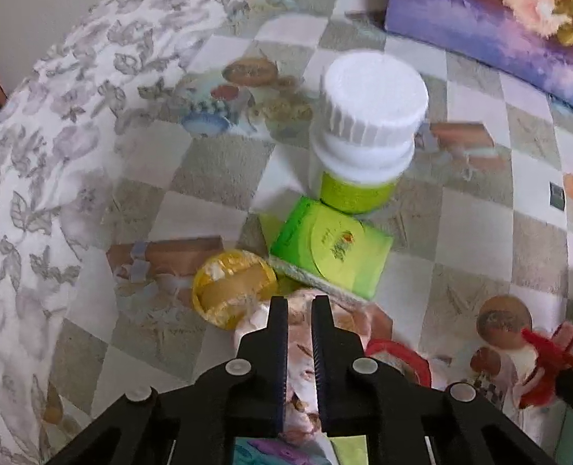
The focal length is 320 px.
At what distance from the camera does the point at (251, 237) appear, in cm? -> 21.3
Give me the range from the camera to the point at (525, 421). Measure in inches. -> 6.0
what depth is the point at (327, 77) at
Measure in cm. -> 12.9
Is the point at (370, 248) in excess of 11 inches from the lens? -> nope
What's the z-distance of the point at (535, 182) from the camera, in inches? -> 8.4
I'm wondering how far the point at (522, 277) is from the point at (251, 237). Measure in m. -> 0.204
